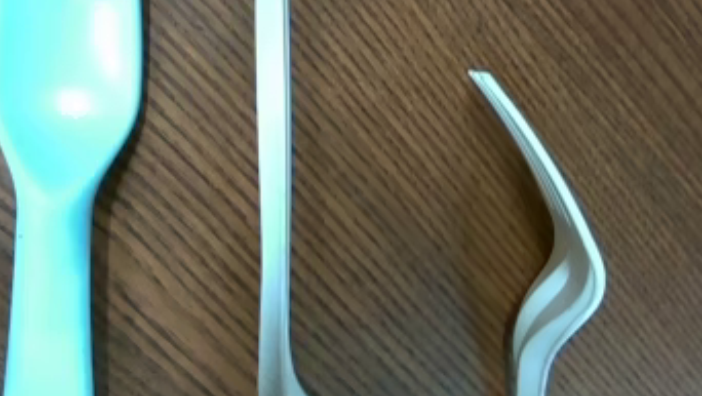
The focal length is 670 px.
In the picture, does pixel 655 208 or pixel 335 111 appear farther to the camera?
pixel 655 208

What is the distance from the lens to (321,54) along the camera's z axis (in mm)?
129

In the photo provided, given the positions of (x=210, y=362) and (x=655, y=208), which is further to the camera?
(x=655, y=208)

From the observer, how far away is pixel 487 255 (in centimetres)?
14.6

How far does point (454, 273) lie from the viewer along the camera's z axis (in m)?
0.14

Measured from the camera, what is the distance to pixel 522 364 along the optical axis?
149mm

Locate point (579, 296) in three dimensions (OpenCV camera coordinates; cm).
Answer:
(5.0, 2.2, 14.6)

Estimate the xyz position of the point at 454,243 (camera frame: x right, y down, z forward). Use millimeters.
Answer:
(22, 10, 143)

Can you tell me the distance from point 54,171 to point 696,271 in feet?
0.47

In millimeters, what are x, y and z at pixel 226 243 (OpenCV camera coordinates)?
(-24, 9, 130)

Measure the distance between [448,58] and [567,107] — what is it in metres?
0.03

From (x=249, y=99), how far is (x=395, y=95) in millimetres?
29

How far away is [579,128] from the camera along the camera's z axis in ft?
0.48

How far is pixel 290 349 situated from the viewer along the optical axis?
0.446 ft

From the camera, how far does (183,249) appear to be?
0.13m

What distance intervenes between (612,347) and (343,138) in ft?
0.27

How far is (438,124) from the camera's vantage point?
13.8 centimetres

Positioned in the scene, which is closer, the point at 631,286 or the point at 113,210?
the point at 113,210

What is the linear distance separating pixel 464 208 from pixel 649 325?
5.8cm

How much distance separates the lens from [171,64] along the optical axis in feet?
0.40

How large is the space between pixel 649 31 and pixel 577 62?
0.02m
